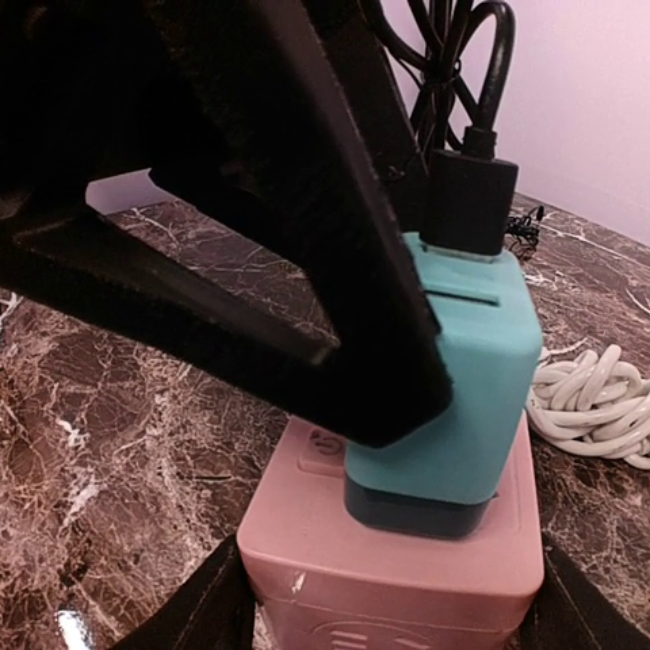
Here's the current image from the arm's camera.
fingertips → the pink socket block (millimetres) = 22
